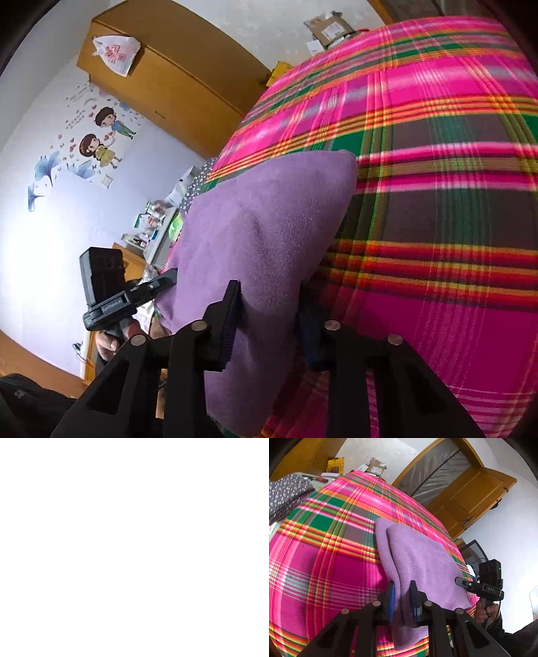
**Question:** Who's farther from the camera here, the cluttered shelf at [158, 223] or the point at [383, 301]?
**Answer:** the cluttered shelf at [158, 223]

**Question:** Range to the point at [208, 173], in centimeters?
**Answer:** 67.9 cm

**Question:** Is the camera closer to the point at [220, 142] than to the wooden cabinet at [175, 91]? Answer yes or no.
**Answer:** no

